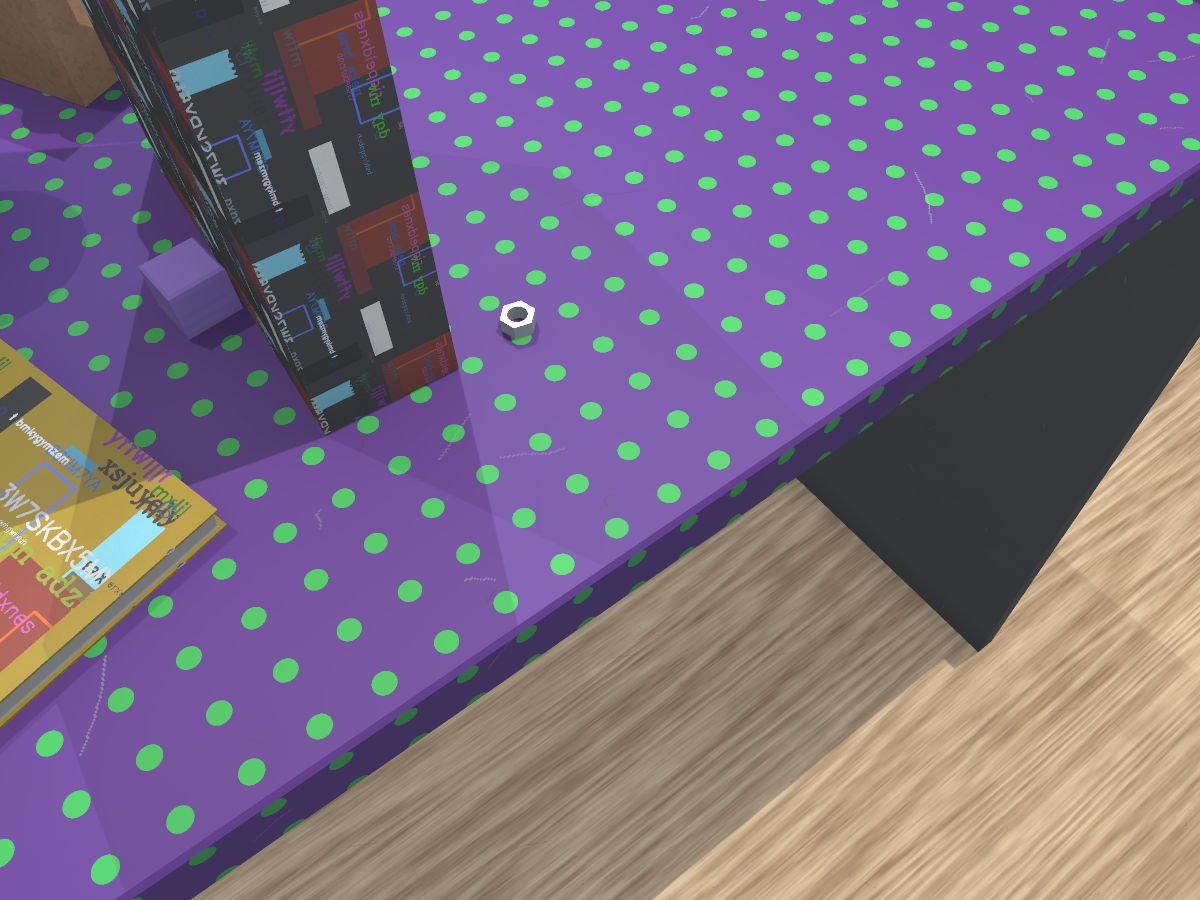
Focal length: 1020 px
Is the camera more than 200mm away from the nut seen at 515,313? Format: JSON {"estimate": true}
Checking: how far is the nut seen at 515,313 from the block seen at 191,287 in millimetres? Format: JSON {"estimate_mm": 125}
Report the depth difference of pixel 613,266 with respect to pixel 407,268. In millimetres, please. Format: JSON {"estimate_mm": 82}
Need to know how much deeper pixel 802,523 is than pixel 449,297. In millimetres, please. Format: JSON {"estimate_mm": 702}
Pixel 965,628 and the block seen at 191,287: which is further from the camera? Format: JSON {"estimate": "pixel 965,628"}
